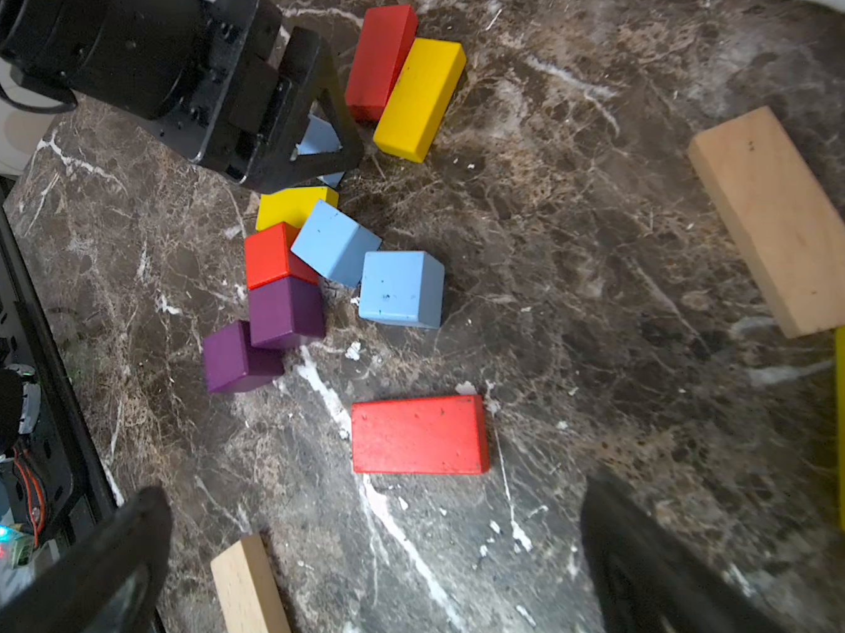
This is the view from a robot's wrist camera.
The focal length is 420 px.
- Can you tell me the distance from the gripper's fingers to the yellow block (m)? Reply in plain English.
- It measures 0.181 metres.
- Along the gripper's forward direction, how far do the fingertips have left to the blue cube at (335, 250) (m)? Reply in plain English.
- About 0.127 metres.
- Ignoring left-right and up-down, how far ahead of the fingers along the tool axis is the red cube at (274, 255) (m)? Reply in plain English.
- The red cube at (274, 255) is 0.142 metres ahead.
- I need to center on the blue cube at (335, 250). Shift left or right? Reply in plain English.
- For the blue cube at (335, 250), it's left.
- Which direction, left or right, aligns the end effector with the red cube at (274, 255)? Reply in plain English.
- Left!
